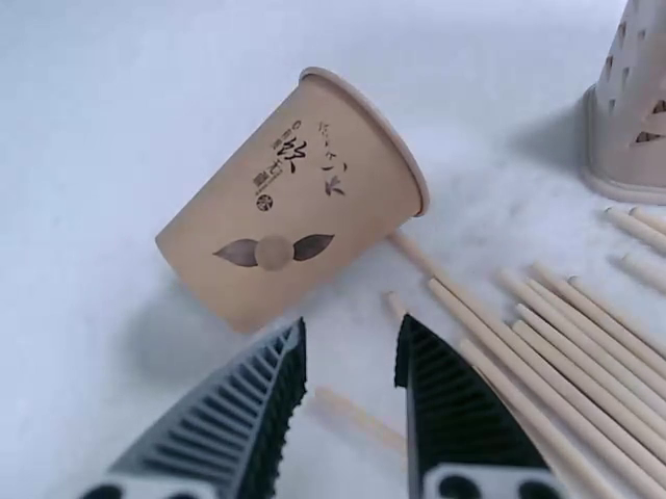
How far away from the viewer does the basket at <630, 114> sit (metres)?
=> about 0.153 m
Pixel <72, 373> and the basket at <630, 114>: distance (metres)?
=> about 0.217 m
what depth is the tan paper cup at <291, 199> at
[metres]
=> about 0.141 m
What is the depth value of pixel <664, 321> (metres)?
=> about 0.160 m
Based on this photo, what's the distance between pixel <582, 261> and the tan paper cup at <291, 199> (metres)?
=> about 0.110 m
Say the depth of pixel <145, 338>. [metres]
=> about 0.183 m
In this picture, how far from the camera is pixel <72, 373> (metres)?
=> about 0.181 m
